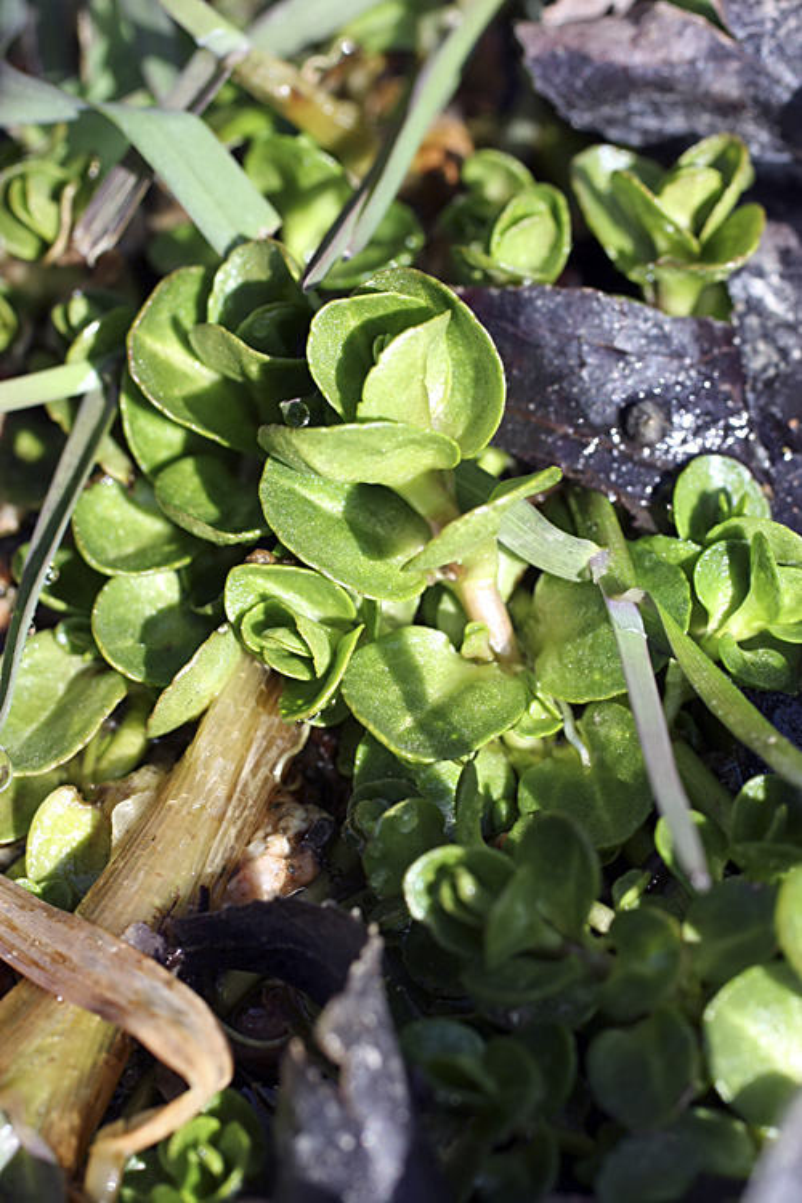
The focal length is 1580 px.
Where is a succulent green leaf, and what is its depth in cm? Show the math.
Position in the image: (363, 451)
Edges: (260, 443), (459, 456)
Size in the image = √((459 - 260)² + (456 - 443)²) = 199 px
Physical size ≈ 1.1 cm
Depth = focal length × physical size / size in the image = 1580 × 1.1 / 199 = 8.7 cm
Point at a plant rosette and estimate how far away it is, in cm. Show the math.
Position in the image: (672, 218)
Edges: (575, 159), (743, 262)
Size in the image = √((743 - 575)² + (262 - 159)²) = 197 px
Physical size ≈ 1.3 cm
Depth = focal length × physical size / size in the image = 1580 × 1.3 / 197 = 10.4 cm
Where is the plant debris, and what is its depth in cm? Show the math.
Position in the image: (613, 385)
Edges: (462, 295), (757, 446)
Size in the image = √((757 - 462)² + (446 - 295)²) = 331 px
Physical size ≈ 2.1 cm
Depth = focal length × physical size / size in the image = 1580 × 2.1 / 331 = 10.0 cm
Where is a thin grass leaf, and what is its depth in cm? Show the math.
Position in the image: (656, 737)
Edges: (602, 589), (698, 887)
Size in the image = √((698 - 602)² + (887 - 589)²) = 313 px
Physical size ≈ 1.6 cm
Depth = focal length × physical size / size in the image = 1580 × 1.6 / 313 = 8.1 cm
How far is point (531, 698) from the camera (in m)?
0.09
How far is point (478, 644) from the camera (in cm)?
9.4
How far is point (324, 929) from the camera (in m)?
0.08
